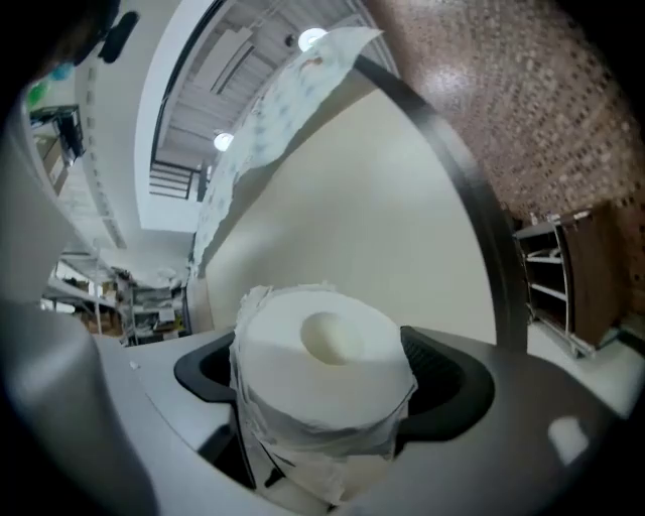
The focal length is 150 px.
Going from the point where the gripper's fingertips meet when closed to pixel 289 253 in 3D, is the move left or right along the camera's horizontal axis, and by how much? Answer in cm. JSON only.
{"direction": "left", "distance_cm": 4.5}

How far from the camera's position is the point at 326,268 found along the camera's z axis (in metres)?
0.19

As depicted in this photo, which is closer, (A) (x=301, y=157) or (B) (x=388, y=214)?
(B) (x=388, y=214)

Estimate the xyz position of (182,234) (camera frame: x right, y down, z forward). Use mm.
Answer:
(-2335, -315, 1997)

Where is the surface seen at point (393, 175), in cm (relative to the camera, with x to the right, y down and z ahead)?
(7.2, -8.0, 13.9)

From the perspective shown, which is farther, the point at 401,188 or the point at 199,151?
the point at 199,151

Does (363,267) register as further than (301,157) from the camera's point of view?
No

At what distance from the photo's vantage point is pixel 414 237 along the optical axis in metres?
0.13

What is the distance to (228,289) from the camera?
1.383 ft

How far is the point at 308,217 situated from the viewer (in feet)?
0.69

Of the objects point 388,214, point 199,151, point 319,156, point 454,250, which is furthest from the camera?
point 199,151

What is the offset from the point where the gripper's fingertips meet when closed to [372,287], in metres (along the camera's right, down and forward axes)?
(0.058, -0.017, 0.045)

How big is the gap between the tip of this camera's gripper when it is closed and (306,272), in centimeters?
10.8

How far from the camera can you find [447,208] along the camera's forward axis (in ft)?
0.36

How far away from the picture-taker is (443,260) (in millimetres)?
111

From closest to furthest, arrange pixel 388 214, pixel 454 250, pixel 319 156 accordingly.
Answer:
pixel 454 250 < pixel 388 214 < pixel 319 156

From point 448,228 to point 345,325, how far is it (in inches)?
4.61

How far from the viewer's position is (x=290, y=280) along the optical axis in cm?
23.1

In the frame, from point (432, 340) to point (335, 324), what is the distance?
0.177 ft

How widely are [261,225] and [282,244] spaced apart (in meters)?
0.08

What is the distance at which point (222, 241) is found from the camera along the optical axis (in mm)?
464

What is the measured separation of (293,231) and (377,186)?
13.5 cm

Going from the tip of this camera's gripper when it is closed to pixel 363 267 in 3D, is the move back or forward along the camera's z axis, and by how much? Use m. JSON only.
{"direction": "forward", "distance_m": 0.052}

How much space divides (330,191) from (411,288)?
147 millimetres

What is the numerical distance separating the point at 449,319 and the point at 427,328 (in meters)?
0.02

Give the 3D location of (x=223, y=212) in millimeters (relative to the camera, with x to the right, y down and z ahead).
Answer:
(-289, -119, 387)

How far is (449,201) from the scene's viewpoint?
107 millimetres
